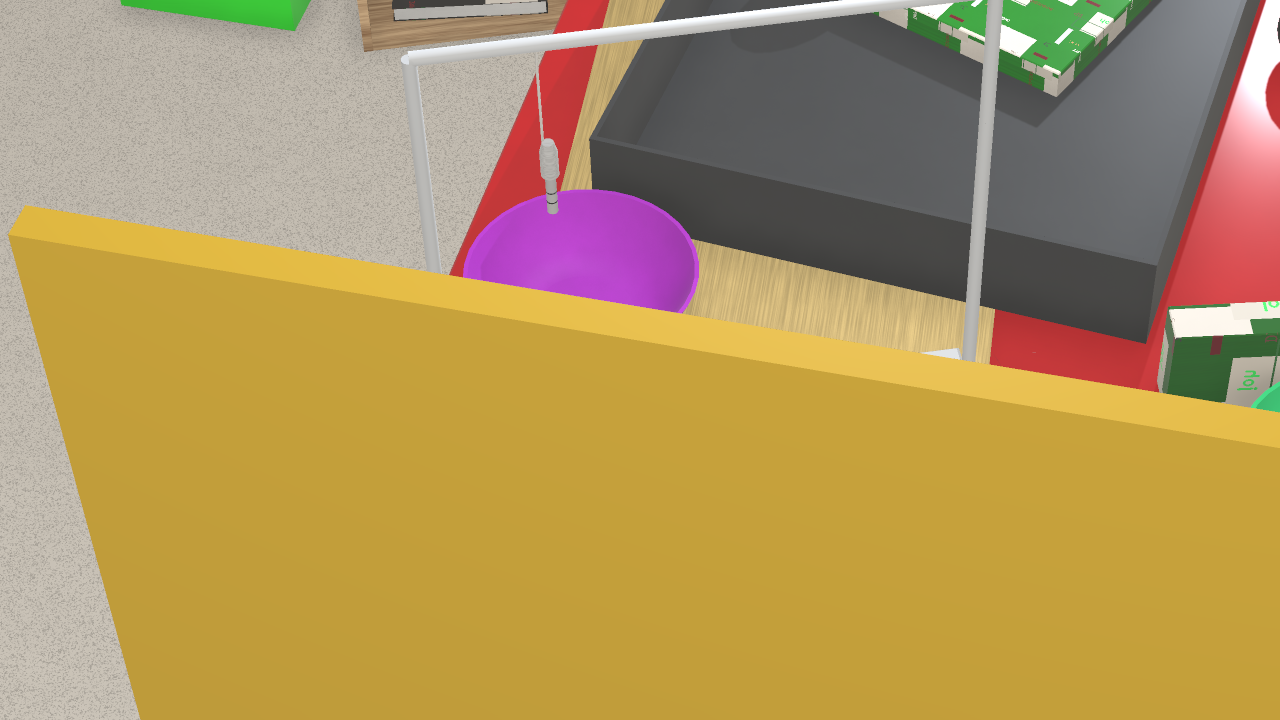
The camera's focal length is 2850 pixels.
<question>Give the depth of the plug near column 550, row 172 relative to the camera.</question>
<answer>~5.3 feet</answer>
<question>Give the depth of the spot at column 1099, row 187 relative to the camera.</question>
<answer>~6.7 feet</answer>
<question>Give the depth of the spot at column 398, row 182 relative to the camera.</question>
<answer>~11.1 feet</answer>
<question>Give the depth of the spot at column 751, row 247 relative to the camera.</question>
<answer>~6.5 feet</answer>
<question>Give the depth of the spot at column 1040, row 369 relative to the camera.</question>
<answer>~6.3 feet</answer>
